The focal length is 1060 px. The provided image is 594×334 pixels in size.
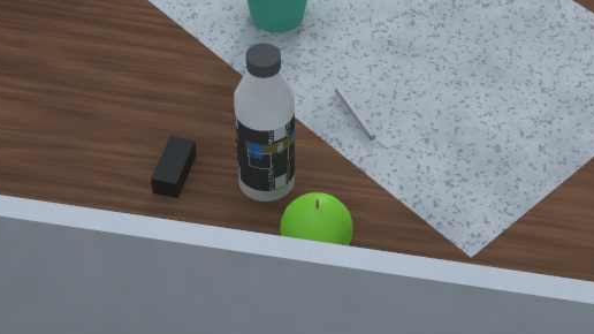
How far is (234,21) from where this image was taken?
1184mm

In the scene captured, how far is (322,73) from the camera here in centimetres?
113.0

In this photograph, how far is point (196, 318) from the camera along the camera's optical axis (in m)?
0.889

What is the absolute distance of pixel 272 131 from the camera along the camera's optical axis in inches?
37.11

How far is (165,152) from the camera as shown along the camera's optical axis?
102.6 centimetres

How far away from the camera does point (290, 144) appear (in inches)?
38.33

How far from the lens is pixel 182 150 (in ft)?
3.372

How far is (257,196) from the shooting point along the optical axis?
1.010 meters

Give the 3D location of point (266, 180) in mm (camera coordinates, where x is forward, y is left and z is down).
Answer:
(991, 28, 12)

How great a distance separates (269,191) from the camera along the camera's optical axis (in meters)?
1.004
